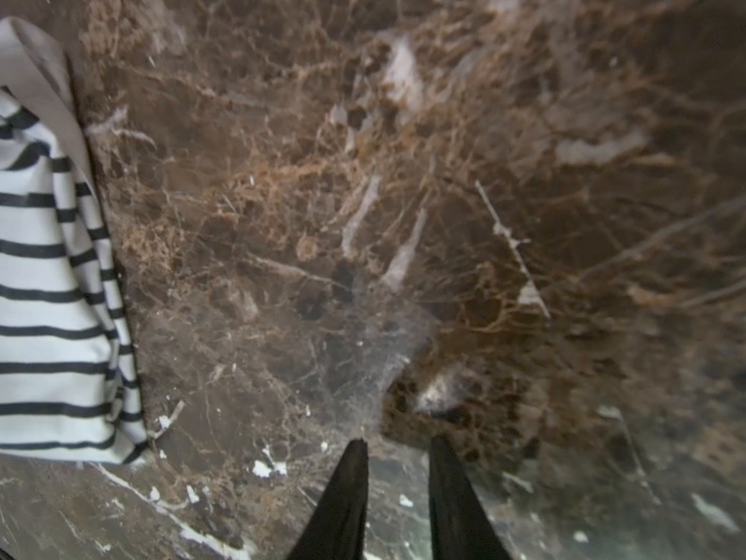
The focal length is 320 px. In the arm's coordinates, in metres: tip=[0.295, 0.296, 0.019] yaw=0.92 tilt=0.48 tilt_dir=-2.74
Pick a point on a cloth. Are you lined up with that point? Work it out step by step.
Cloth: pixel (43, 382)
Spot straight below the gripper: (408, 441)
Gap right in the picture ~ -0.180 m
Gap up in the picture ~ -0.011 m (measured in the arm's xy plane; from this camera angle, the point appears above the landing spot)
Picture right, in the arm's axes = (cos(yaw), sin(yaw)) = (cos(0.92), sin(0.92)) = (0.606, 0.796)
Picture up, in the arm's axes = (-sin(yaw), cos(yaw)) = (-0.796, 0.606)
Move = gap right * picture right + gap up * picture up = -0.180 * (0.606, 0.796) + (-0.011) * (-0.796, 0.606) = (-0.100, -0.150) m
New position = tip + move = (0.295, 0.296) + (-0.100, -0.150) = (0.195, 0.146) m
Distance to move = sqrt((-0.100)**2 + (-0.150)**2) = 0.180 m
Lined up (within 0.02 m)? 0.180 >= 0.02, so no
